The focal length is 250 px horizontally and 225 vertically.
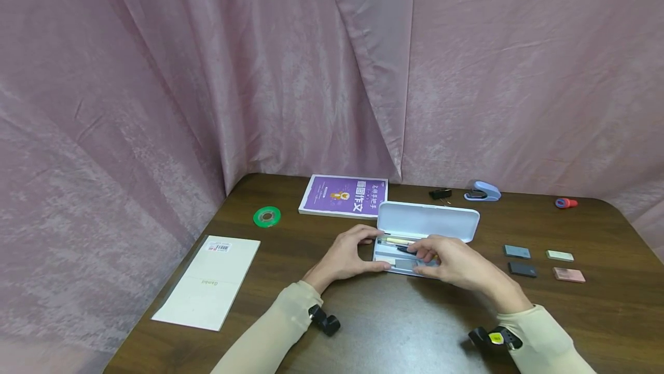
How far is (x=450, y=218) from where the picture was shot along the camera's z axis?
0.522 metres

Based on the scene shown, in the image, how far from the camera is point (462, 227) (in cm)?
52.4

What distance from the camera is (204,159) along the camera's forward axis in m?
0.635

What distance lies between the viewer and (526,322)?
0.334 metres

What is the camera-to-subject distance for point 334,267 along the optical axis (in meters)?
0.475

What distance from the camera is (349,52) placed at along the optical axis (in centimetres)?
46.4

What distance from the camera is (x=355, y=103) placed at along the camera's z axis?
21.37 inches

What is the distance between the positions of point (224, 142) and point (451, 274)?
569mm

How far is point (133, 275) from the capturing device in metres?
0.503

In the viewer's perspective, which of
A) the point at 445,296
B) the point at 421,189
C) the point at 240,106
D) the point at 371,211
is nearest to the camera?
the point at 445,296

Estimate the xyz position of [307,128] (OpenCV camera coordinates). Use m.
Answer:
(-0.070, -0.159, 0.627)

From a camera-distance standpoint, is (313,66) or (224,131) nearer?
(313,66)

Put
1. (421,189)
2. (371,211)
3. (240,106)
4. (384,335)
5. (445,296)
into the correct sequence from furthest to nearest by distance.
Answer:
1. (421,189)
2. (371,211)
3. (240,106)
4. (445,296)
5. (384,335)

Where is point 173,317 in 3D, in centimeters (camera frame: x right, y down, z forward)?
(-31.2, 28.0, 48.1)

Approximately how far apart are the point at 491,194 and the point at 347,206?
14.36 inches

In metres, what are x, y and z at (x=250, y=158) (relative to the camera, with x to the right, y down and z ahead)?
(-0.236, -0.085, 0.695)

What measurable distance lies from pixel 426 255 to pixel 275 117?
0.493m

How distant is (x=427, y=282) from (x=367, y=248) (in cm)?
14.3

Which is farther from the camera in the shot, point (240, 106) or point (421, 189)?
point (421, 189)

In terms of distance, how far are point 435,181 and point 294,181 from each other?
414 millimetres

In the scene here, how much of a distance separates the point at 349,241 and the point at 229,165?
1.277 feet

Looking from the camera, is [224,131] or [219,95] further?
[224,131]

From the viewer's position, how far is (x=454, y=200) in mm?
659
